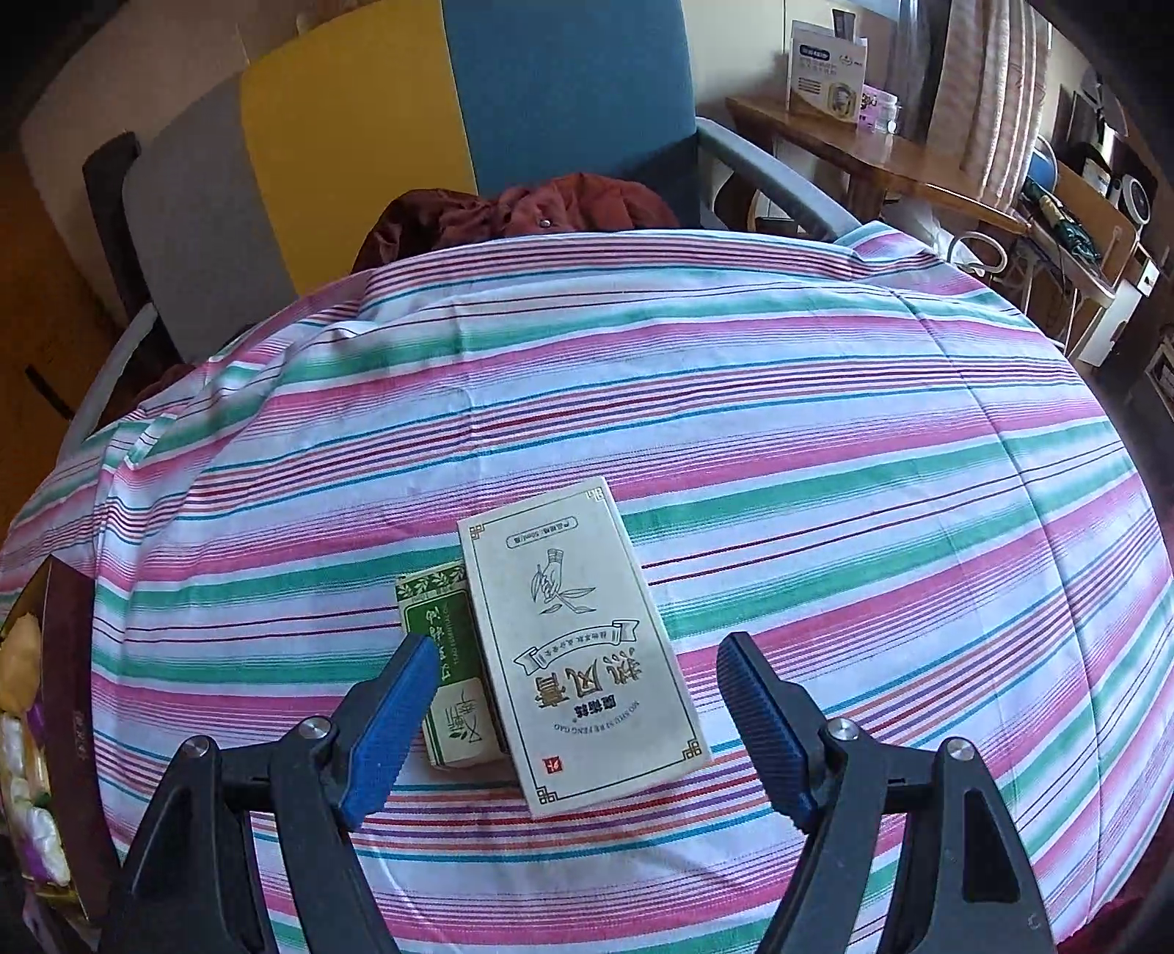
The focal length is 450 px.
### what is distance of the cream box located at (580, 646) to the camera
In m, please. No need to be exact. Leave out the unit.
0.12

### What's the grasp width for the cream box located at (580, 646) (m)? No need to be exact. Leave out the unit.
0.05

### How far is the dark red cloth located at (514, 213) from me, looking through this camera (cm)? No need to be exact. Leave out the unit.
34

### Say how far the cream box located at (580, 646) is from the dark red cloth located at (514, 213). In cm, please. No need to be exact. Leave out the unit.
38

